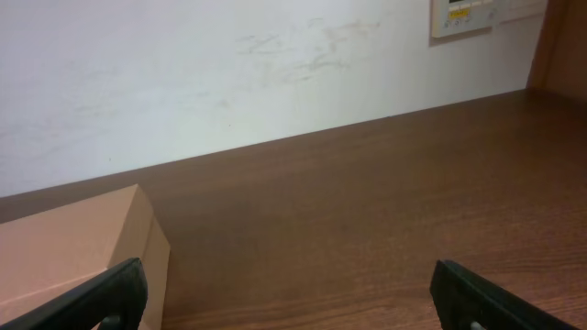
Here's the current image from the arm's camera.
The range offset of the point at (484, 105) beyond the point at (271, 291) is 292 millimeters.
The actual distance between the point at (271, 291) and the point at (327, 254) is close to 73 millimeters.
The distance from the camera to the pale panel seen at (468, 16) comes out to 545 millimeters.
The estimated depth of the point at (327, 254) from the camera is 330 millimeters.
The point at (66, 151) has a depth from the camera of 606 millimeters.
